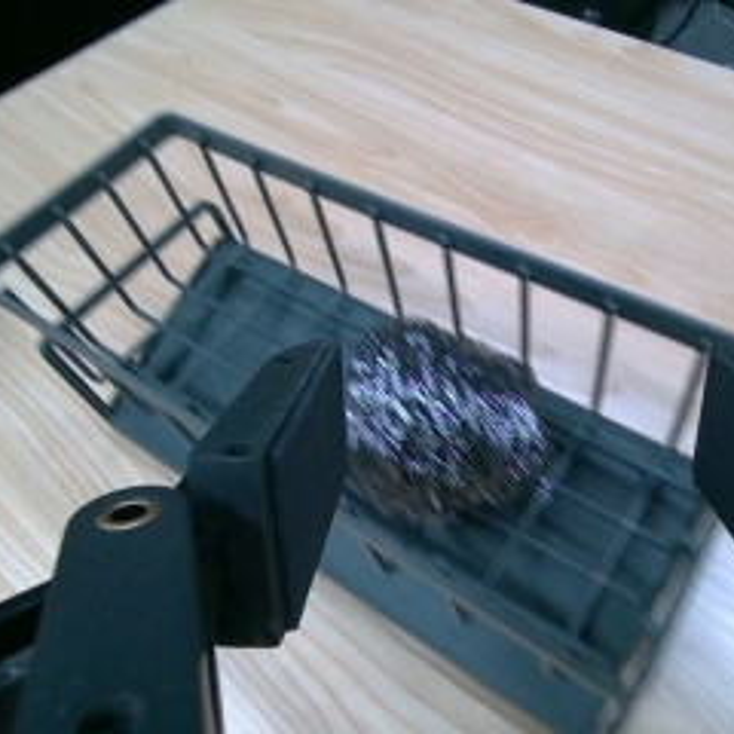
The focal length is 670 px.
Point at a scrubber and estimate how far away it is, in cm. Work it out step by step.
Position in the image: (444, 417)
Endpoints: (448, 331), (448, 524)
Size in the image = 524 - 331 = 193 px
Real size: about 5.3 cm
Distance = focal length * real size / size in the image = 670 * 5.3 / 193 = 18.4 cm
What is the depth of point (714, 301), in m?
0.302
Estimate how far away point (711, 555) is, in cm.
23.7
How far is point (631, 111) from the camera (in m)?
0.385
